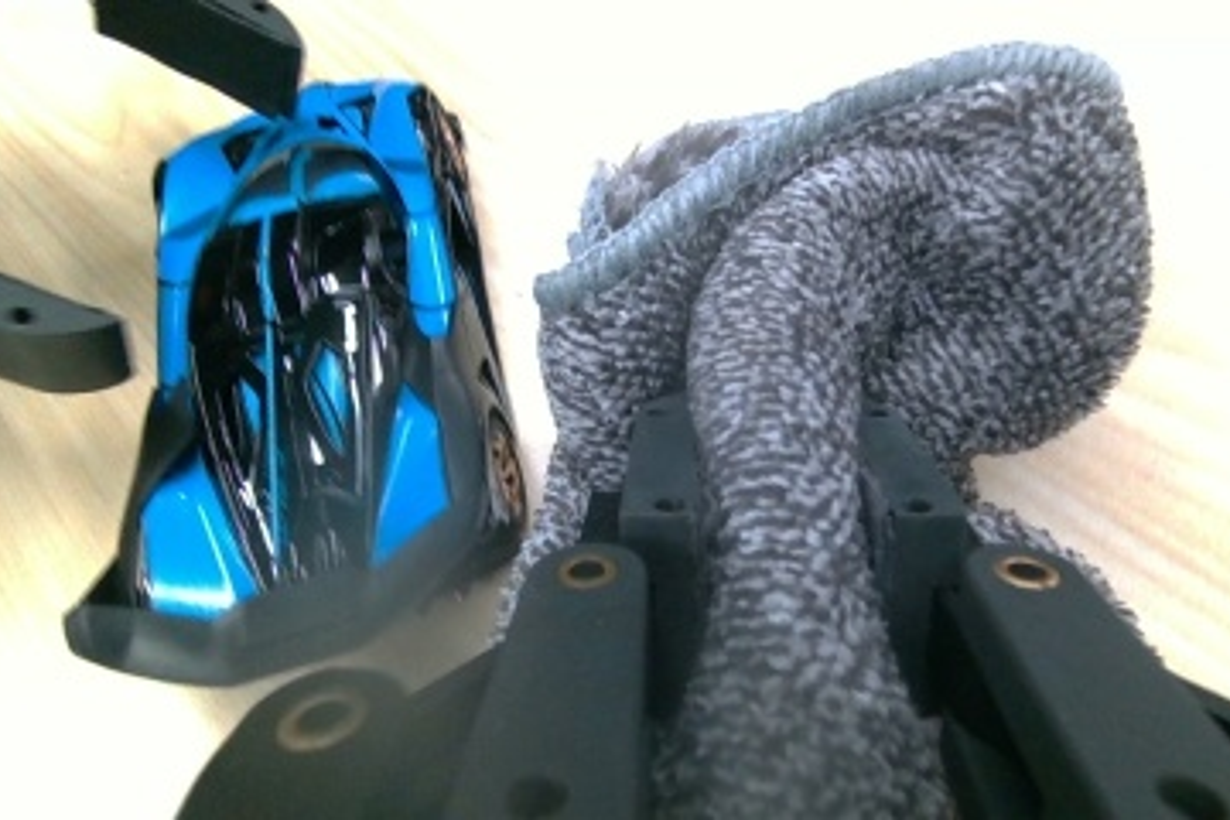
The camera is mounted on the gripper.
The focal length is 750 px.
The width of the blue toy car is 7.1 cm.
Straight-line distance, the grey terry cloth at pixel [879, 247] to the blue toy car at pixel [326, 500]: 10.0 cm.
